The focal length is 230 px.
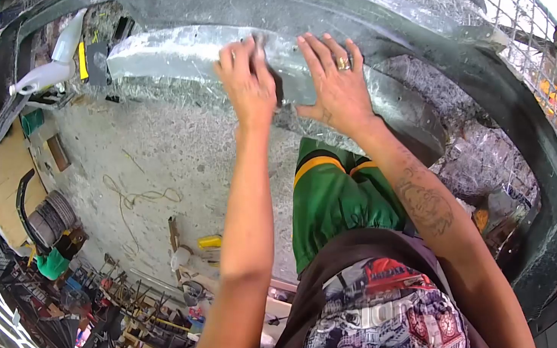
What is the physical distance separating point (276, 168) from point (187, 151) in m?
0.649

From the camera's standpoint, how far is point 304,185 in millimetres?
612

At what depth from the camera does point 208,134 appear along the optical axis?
1.445 meters

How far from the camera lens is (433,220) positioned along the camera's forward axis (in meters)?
0.249

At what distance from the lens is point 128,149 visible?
1.660m

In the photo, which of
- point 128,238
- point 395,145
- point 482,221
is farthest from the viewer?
point 128,238

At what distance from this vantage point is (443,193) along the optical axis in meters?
0.253

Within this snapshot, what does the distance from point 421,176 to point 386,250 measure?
0.118 metres

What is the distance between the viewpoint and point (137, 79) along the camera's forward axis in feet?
1.632

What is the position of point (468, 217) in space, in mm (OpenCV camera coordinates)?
(243, 48, 219)

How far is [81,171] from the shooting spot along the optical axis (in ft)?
6.900

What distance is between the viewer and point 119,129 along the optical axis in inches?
62.37

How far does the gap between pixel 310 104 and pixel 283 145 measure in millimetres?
993

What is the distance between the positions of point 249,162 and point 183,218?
71.70 inches

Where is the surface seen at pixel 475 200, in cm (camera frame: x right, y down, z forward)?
(49.7, 5.1, 42.6)

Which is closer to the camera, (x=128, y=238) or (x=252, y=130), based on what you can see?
(x=252, y=130)

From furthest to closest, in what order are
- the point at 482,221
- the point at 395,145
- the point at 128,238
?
the point at 128,238 → the point at 482,221 → the point at 395,145

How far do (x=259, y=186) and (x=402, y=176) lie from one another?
206 millimetres

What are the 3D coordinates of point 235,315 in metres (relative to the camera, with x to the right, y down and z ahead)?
(-0.051, 0.167, 0.237)

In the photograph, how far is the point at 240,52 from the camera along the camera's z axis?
30.7cm

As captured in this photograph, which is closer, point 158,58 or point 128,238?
point 158,58

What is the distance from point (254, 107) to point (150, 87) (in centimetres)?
36.1

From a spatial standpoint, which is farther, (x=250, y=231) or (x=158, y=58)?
(x=158, y=58)
